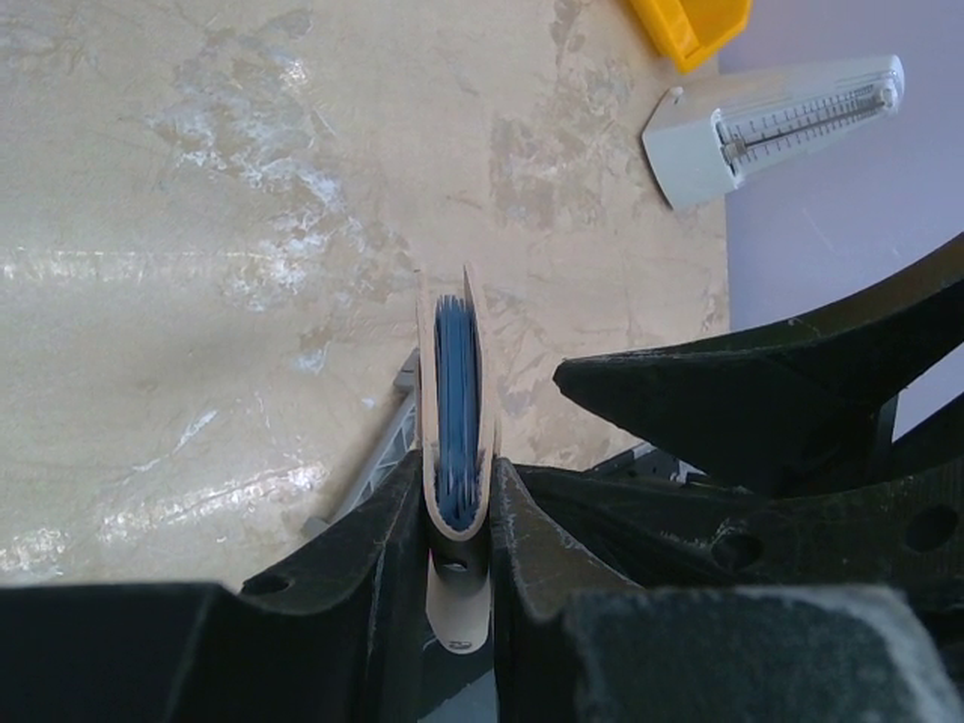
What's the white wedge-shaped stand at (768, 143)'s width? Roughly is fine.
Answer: 9 centimeters.
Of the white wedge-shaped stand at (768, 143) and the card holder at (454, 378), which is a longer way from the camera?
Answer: The white wedge-shaped stand.
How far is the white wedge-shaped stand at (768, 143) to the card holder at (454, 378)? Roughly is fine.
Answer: 51 centimeters.
